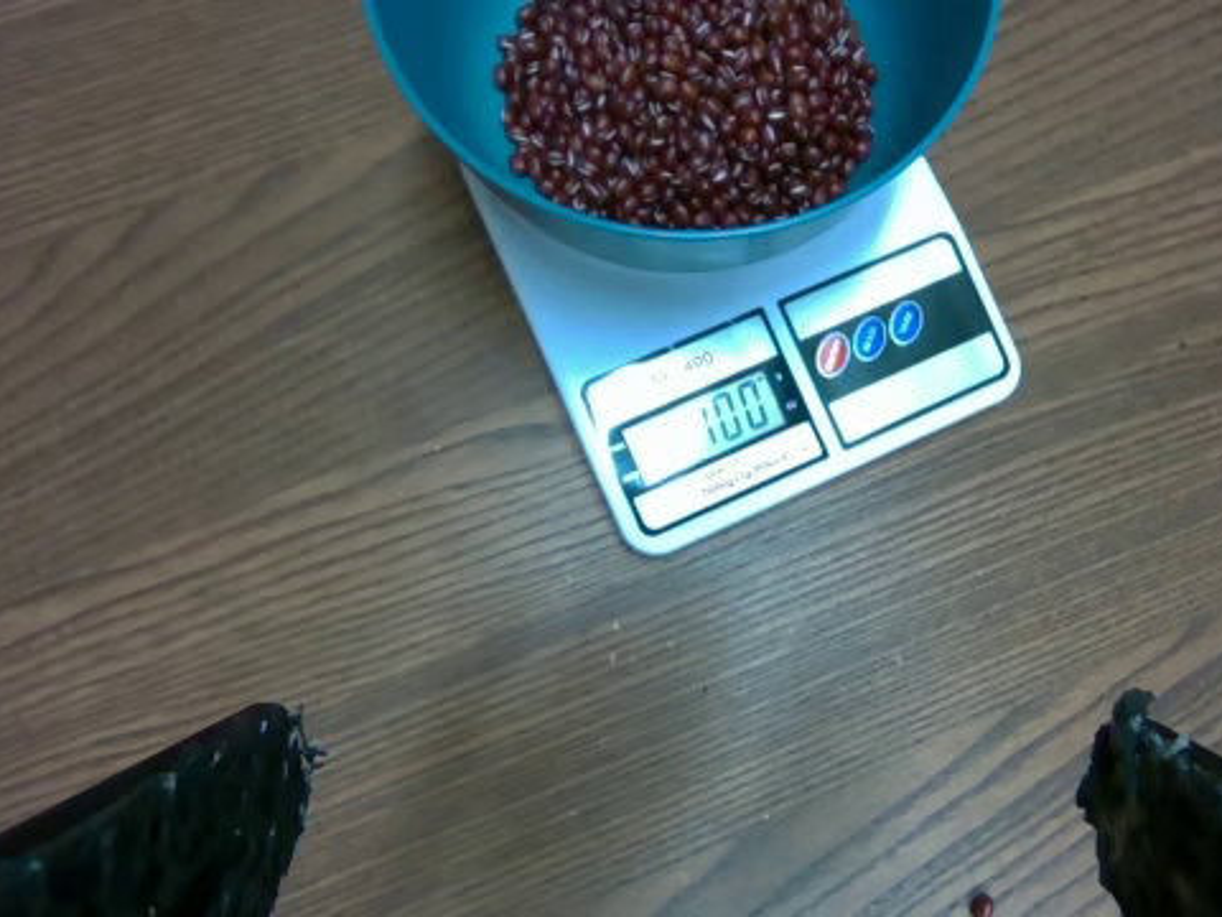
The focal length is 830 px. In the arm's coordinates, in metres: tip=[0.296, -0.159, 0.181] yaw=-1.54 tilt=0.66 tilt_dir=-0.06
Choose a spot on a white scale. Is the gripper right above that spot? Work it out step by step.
White scale: pixel (749, 378)
Where the gripper would land: (670, 674)
Offset right in the image ≈ 0.025 m
Offset up in the image ≈ 0.099 m
Image right, in the arm's axes = (cos(yaw), sin(yaw)) = (cos(-1.54), sin(-1.54)) = (0.031, -1.000)
Image up, in the arm's axes = (-sin(yaw), cos(yaw)) = (1.000, 0.031)
Move = offset right · image right + offset up · image up = 0.025 · (0.031, -1.000) + 0.099 · (1.000, 0.031) = (0.100, -0.022) m
New position = tip + move = (0.296, -0.159) + (0.100, -0.022) = (0.396, -0.181) m
Length of the move = √(0.100² + (-0.022)²) = 0.102 m
Lined up (within 0.02 m)? 0.102 ≥ 0.02, so no
